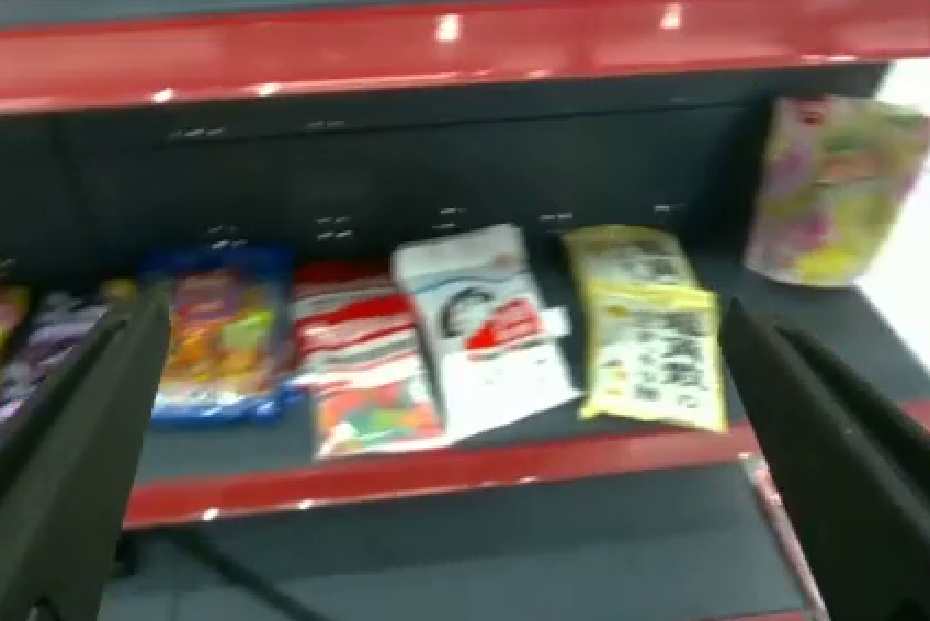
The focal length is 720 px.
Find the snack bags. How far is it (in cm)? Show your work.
Location: (463, 349)
Edges: (427, 344), (540, 306)
Apparent size = √((540 - 427)² + (344 - 306)²) = 119 px
Physical size ≈ 12.3 cm
Depth = focal length × physical size / apparent size = 720 × 12.3 / 119 = 74.4 cm
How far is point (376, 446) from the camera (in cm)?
67.3
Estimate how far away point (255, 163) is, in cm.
76.5
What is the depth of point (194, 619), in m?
0.97
